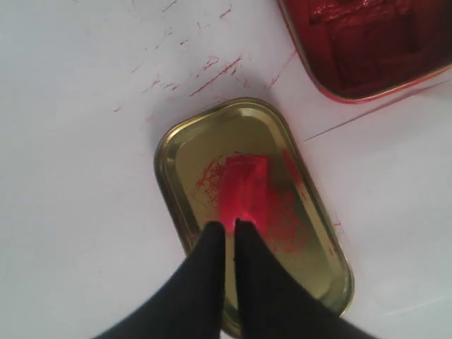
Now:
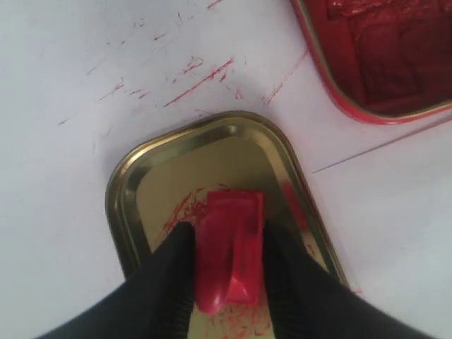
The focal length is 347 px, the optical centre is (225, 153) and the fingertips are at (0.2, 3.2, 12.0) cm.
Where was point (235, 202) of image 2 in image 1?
[246, 164]
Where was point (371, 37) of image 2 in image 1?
[344, 36]
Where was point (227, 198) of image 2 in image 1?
[240, 161]
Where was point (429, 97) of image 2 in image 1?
[386, 81]
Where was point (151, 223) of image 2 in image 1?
[187, 181]
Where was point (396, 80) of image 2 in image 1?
[362, 70]
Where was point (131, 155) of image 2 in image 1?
[170, 132]
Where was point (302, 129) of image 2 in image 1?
[295, 109]
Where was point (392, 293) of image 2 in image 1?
[363, 223]
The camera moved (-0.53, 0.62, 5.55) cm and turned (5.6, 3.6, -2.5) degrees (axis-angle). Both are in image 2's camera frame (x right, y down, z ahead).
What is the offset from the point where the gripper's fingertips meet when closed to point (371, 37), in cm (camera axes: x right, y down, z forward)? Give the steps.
Same point in image 1: (344, 36)
Lens distortion: small
Corrected for the turn = (344, 36) rotated by (-5.6, -3.6, 2.5) degrees = (321, 79)
Shift in x = 321 − 371 = -50 px
Pixels from centre = 321 − 225 = 96 px
Depth = (focal length × move right − pixels from centre × move ahead) ÷ shift = (347 × (-0.53) − 96 × 5.55) ÷ (-50) = (-183.91 − 532.8) ÷ (-50) = -716.71 ÷ (-50) = 14.3 cm
Right of the camera = (x − centre x) × depth ÷ focal length = (371 − 225) × 14.3 ÷ 347 = 6.0 cm
Down from the camera = (y − centre y) × depth ÷ focal length = (37 − 153) × 14.3 ÷ 347 = -4.8 cm
From the fingertips = (right, down, depth) − fingertips = (6.0, -4.8, 14.3) − (0.2, 3.2, 12.0) = (5.8, -8.0, 2.3) cm
Would closing now pinch that exact spot? no
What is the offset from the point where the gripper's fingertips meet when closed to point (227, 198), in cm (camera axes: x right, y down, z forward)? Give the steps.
Same point in image 1: (240, 161)
Lens distortion: small, but there's too little parallax to triangulate reliably
Depth ≈ 11.8 cm
Right of the camera = (x − centre x) × depth ÷ focal length = (227 − 225) × 11.8 ÷ 347 = 0.1 cm
Down from the camera = (y − centre y) × depth ÷ focal length = (198 − 153) × 11.8 ÷ 347 = 1.5 cm
From the fingertips = (right, down, depth) − fingertips = (0.1, 1.5, 11.8) − (0.2, 3.2, 12.0) = (-0.1, -1.7, -0.2) cm
Would closing now pinch that exact spot? maybe
